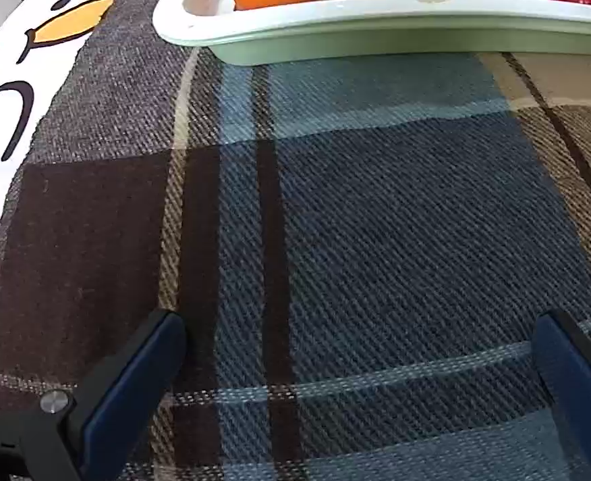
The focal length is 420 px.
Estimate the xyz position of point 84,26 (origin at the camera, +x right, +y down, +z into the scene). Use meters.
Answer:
(-0.157, -0.144, 0.240)

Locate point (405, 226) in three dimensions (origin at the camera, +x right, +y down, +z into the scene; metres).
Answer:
(0.035, -0.004, 0.128)

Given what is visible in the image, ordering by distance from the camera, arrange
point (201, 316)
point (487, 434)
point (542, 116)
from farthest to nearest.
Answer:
point (542, 116)
point (201, 316)
point (487, 434)

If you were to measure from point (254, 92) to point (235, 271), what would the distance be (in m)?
0.083

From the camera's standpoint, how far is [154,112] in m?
0.171

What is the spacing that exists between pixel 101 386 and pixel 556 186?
15.4 centimetres

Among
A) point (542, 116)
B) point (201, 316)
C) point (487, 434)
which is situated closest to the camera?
point (487, 434)

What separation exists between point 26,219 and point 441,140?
17.2 cm

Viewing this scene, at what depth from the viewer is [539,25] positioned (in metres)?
0.132

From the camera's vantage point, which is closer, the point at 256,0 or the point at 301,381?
the point at 301,381

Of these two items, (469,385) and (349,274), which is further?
(349,274)

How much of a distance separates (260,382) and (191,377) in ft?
0.066

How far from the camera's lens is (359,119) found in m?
0.154

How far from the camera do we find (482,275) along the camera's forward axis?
4.57 inches

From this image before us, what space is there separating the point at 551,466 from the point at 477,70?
0.161 m

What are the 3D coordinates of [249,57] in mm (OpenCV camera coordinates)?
(-22, -80, 171)

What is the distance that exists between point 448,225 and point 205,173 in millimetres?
88

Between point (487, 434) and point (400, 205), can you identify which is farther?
point (400, 205)

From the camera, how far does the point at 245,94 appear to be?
0.553 ft

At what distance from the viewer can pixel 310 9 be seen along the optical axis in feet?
0.452

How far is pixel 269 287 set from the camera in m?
0.124

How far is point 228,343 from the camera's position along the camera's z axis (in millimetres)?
116

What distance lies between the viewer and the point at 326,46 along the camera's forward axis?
165mm
